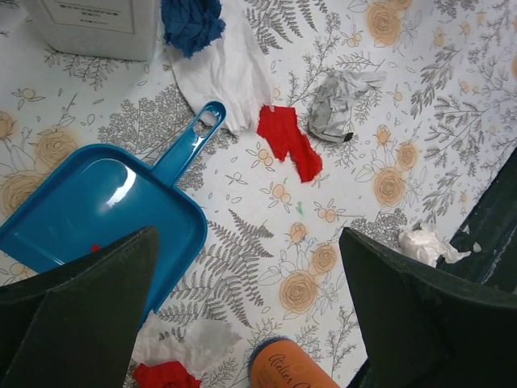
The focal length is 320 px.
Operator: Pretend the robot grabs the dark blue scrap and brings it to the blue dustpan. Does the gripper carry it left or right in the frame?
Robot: left
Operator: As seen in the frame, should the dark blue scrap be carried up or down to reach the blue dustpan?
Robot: down
